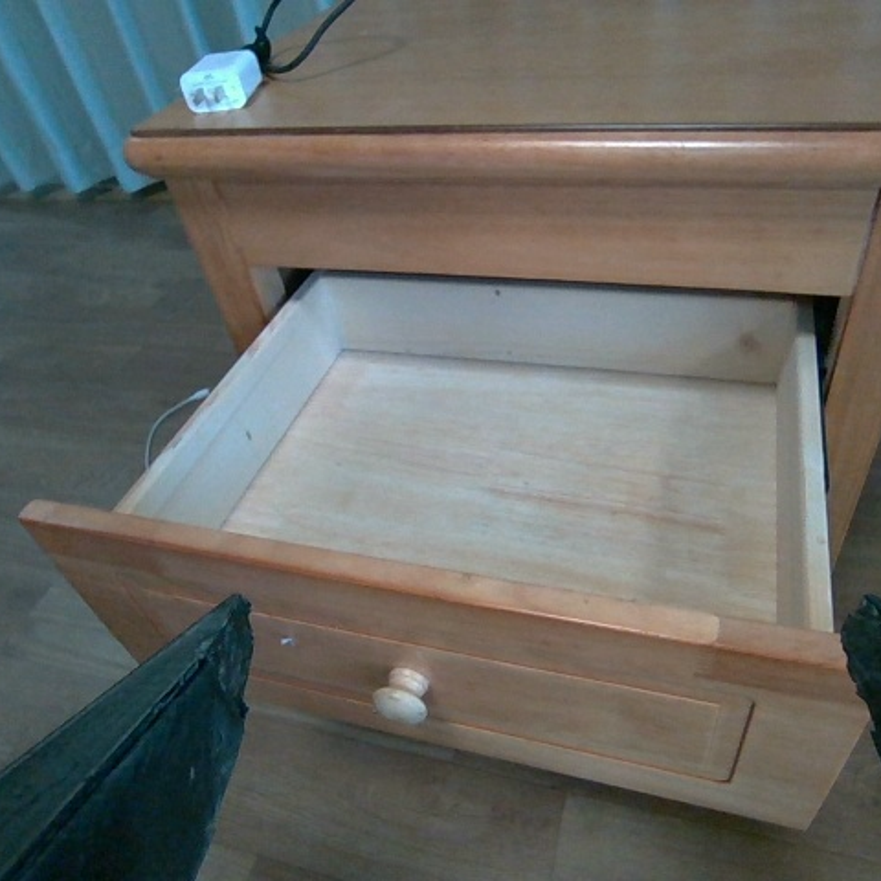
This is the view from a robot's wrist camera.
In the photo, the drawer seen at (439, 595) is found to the left of the gripper.
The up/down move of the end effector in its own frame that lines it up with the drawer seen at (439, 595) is 12.0 cm down.
